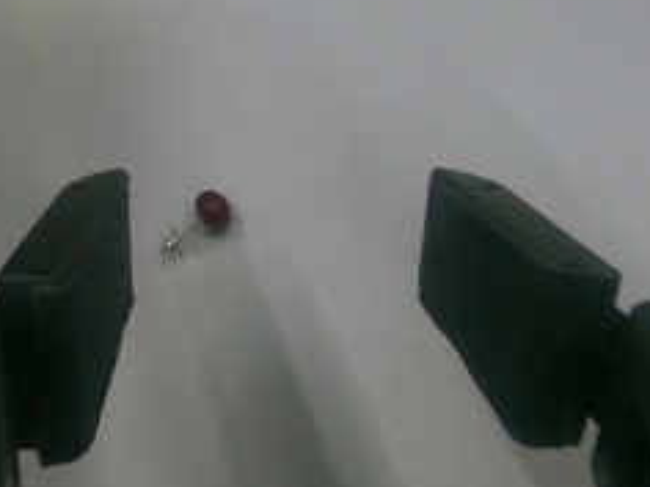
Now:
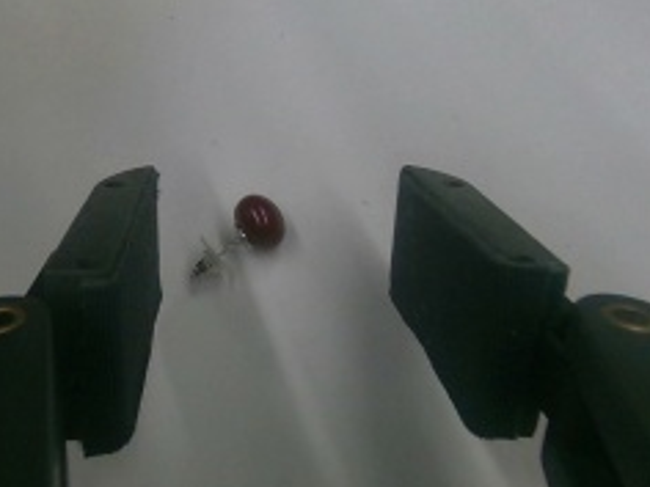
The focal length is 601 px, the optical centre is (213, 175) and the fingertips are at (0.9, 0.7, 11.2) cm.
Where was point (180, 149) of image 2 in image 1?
[164, 156]
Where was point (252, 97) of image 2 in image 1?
[219, 116]
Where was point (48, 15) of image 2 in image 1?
[52, 52]
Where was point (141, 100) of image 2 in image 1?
[131, 118]
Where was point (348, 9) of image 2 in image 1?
[301, 46]
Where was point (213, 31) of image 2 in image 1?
[190, 64]
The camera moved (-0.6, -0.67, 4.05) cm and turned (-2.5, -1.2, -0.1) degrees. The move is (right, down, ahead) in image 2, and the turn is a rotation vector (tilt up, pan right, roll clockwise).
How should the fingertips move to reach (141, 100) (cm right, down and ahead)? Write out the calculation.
Same point in image 1: (131, 118)
Lens distortion: small
Without the rotation = (131, 118) rotated by (2.5, 1.2, 0.1) degrees = (144, 91)
Shift in y = 91 - 100 = -9 px, too small to triangulate
Depth by eye ≈ 15.1 cm
Right of the camera = (x - centre x) * depth / focal length = (141 - 213) * 15.1 / 601 = -1.8 cm
Down from the camera = (y - centre y) * depth / focal length = (100 - 175) * 15.1 / 601 = -1.9 cm
From the fingertips = (right, down, depth) - fingertips = (-1.8, -1.9, 15.1) - (0.9, 0.7, 11.2) = (-2.7, -2.6, 3.9) cm
Between the fingers? no
